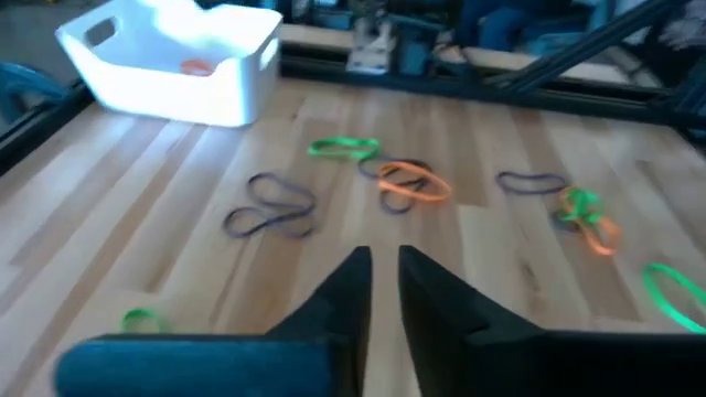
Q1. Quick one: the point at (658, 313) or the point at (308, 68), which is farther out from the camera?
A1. the point at (308, 68)

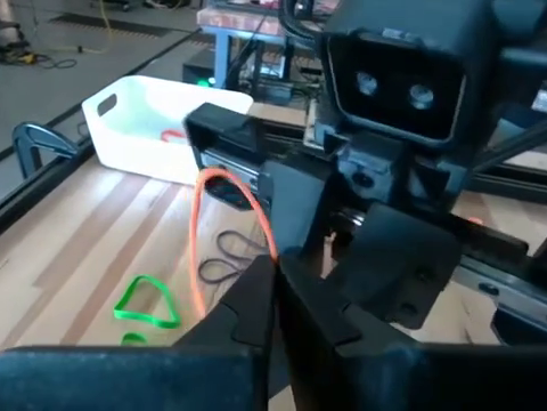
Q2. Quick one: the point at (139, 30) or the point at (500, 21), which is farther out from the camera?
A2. the point at (139, 30)

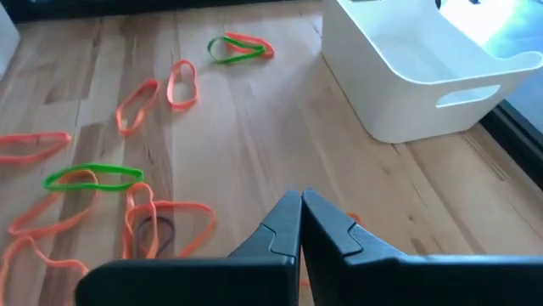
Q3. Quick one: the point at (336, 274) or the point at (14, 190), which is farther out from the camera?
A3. the point at (14, 190)

